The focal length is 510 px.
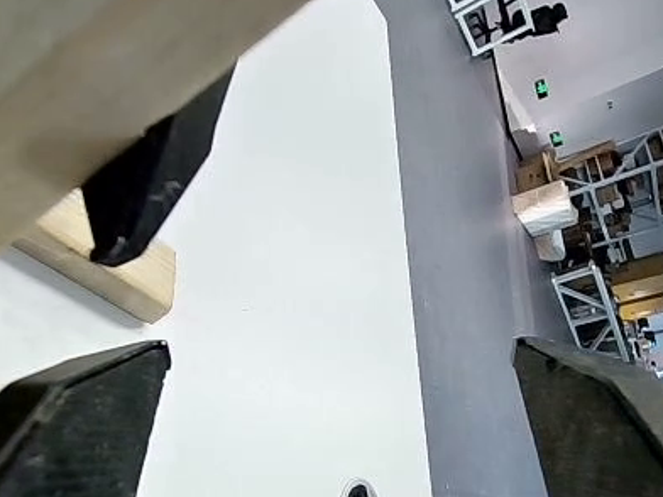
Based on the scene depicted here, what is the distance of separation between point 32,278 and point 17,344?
0.090ft

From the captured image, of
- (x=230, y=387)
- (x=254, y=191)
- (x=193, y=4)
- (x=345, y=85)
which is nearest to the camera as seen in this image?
(x=193, y=4)

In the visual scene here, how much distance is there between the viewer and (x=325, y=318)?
35.7cm

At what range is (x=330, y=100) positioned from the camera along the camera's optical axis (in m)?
0.48

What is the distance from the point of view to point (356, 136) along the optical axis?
497mm

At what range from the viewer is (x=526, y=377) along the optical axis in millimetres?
93

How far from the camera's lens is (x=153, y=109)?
66 mm

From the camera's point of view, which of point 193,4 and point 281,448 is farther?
point 281,448

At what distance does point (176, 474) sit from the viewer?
217 millimetres

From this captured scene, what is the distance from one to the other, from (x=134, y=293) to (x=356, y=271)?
0.22 metres

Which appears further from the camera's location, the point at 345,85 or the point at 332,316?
the point at 345,85

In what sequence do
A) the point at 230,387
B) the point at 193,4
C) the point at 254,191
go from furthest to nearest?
the point at 254,191, the point at 230,387, the point at 193,4

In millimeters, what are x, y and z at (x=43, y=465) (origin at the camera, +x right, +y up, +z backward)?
(-35, -26, -60)

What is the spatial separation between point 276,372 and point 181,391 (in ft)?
0.23

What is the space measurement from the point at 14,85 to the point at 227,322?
22.8 cm

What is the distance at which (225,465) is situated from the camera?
240mm

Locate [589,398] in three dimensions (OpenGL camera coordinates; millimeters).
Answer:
(36, -21, -70)

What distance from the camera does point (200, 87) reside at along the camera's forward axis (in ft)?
0.22

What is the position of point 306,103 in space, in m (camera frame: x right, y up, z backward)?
(-0.020, 0.115, -0.438)

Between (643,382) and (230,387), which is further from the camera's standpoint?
(230,387)

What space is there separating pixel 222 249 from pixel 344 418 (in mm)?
140

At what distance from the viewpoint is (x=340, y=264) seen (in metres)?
0.40
